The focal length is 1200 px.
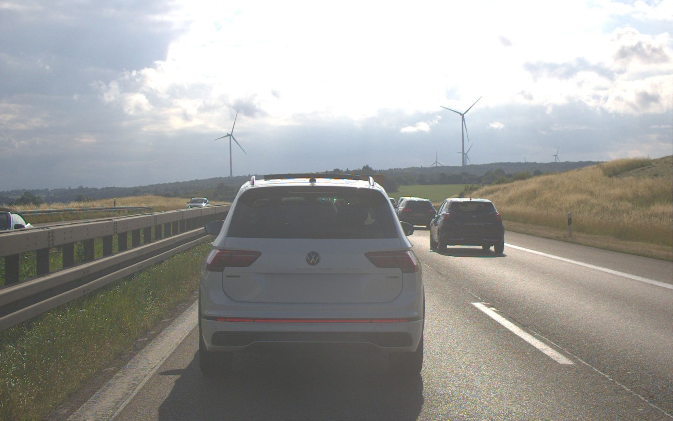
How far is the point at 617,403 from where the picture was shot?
347 inches

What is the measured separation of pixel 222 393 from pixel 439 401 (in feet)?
5.42

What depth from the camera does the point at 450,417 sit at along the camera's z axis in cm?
827

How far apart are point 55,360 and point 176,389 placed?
3.15 ft

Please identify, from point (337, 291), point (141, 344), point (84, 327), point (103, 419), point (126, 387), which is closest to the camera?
point (103, 419)

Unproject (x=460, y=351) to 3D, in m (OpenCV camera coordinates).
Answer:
(1.24, 1.40, 11.74)

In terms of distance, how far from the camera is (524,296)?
18034mm

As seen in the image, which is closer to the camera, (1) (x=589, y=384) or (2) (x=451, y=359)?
(1) (x=589, y=384)

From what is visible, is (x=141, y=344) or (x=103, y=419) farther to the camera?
(x=141, y=344)

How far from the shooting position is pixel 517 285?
20331 millimetres

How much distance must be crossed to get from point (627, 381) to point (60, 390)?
15.0 ft

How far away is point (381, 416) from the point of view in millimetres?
8554

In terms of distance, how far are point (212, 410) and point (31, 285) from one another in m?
3.39

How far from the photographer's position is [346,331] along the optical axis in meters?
8.83

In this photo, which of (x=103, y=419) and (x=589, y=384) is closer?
(x=103, y=419)

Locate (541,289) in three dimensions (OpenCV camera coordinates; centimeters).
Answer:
(341, 135, 1974)

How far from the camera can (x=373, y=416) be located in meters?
8.53

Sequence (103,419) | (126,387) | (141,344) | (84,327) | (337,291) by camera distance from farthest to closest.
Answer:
(141,344)
(84,327)
(126,387)
(337,291)
(103,419)

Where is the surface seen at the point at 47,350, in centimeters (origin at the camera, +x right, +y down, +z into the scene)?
(-219, 110, 919)

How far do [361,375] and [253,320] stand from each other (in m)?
1.06

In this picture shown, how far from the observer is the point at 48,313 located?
1049cm

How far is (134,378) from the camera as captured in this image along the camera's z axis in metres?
9.94

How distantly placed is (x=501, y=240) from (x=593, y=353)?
19525 mm
